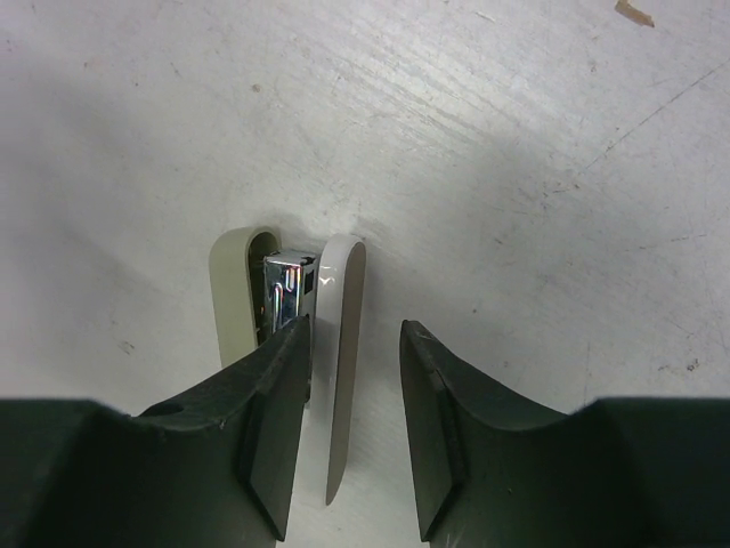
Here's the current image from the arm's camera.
Which is closer: the spot at (24, 271), the spot at (504, 98)? The spot at (504, 98)
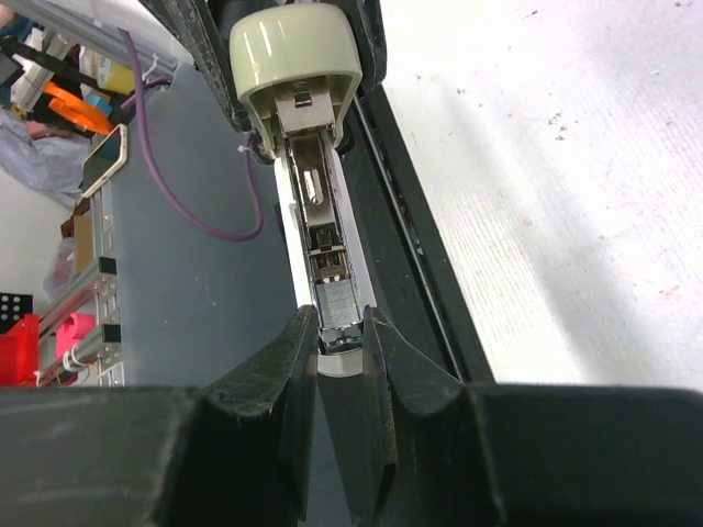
Which is closer: the spot at (325, 458), the spot at (205, 342)? The spot at (325, 458)
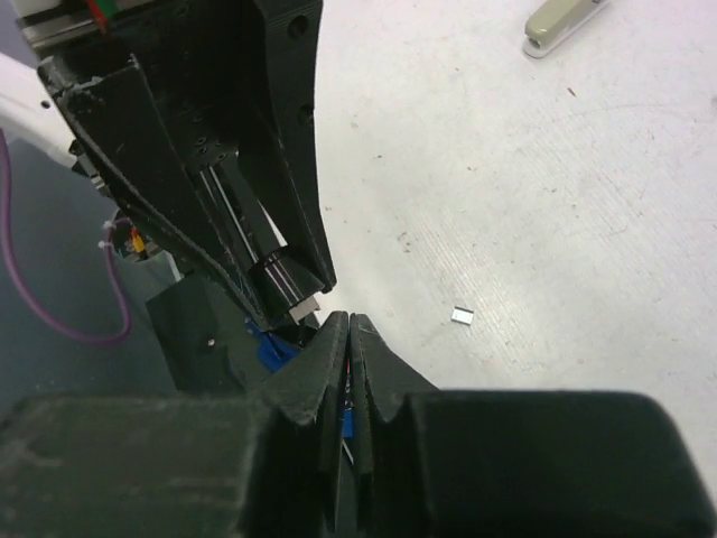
Which is closer: the spot at (473, 365), the spot at (248, 234)? The spot at (248, 234)
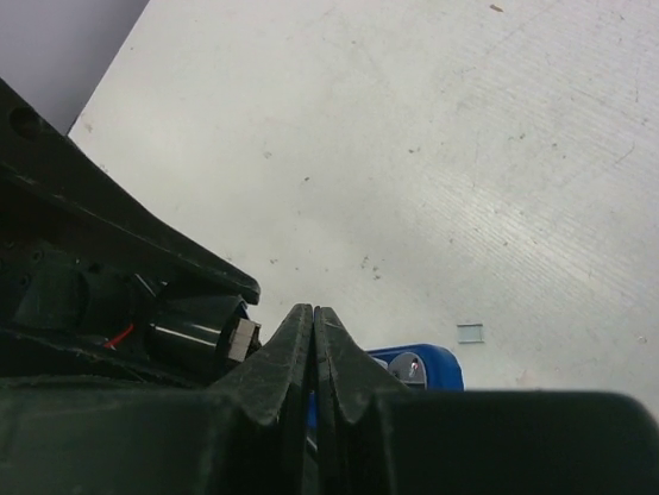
Which is closer: the spot at (242, 104), the spot at (648, 36)? The spot at (648, 36)
